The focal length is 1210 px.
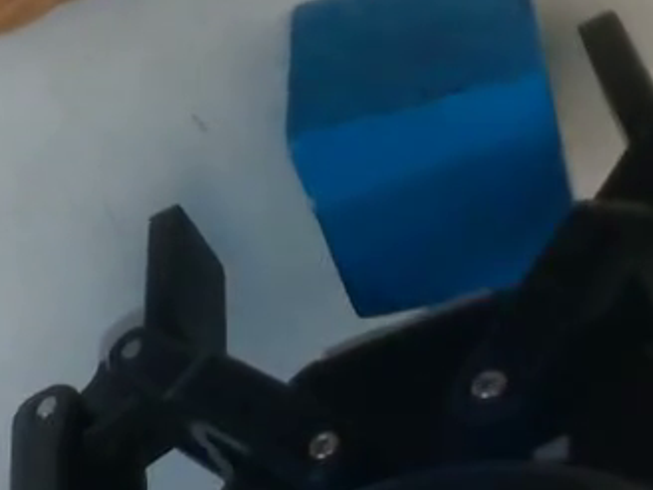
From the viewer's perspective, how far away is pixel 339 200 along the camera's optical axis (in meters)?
0.225

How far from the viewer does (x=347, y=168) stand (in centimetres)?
22.2

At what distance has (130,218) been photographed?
30.1 cm

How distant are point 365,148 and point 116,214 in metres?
0.101

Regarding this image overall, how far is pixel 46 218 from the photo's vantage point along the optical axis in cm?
30.1

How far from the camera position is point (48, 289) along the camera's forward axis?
1.040 feet

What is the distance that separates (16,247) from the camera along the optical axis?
0.308 m

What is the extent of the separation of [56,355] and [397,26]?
148mm

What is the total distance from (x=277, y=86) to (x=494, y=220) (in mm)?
72

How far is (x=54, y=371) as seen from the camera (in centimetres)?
33.7

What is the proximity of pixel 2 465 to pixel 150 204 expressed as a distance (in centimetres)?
11.7

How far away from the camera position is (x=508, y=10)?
0.756ft

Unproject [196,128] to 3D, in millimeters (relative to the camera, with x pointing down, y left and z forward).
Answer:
(-27, 31, 284)

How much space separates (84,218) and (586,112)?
0.123 m

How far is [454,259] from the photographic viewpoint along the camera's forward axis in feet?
0.769

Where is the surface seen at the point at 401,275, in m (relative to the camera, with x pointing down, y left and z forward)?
(0.006, -0.015, 0.238)

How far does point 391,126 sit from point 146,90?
3.18 inches

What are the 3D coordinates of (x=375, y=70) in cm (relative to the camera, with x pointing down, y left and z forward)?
(-3.3, -0.9, 23.0)
